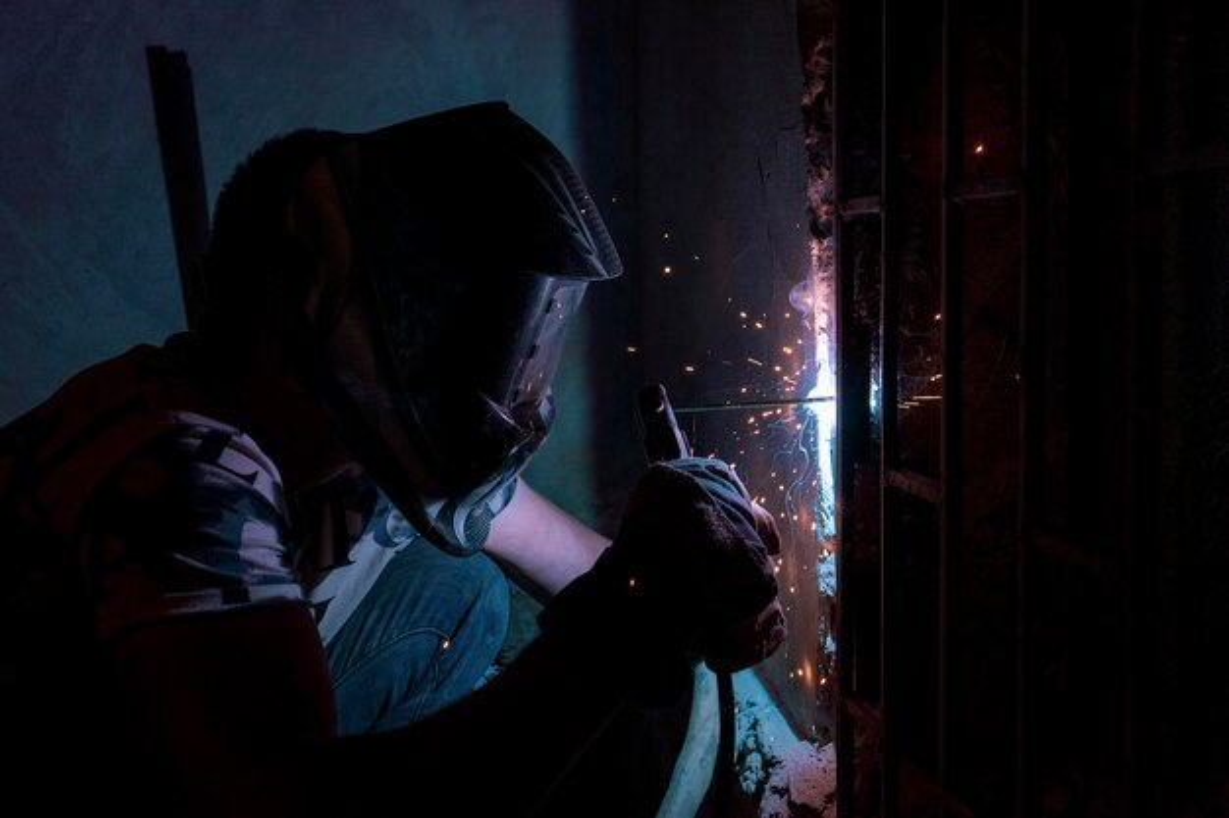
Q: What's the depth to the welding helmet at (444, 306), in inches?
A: 32
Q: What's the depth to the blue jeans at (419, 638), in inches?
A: 43
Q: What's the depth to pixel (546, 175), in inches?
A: 32
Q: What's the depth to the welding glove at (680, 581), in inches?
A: 30
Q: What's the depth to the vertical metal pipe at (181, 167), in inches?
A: 49
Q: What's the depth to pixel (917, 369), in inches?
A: 33
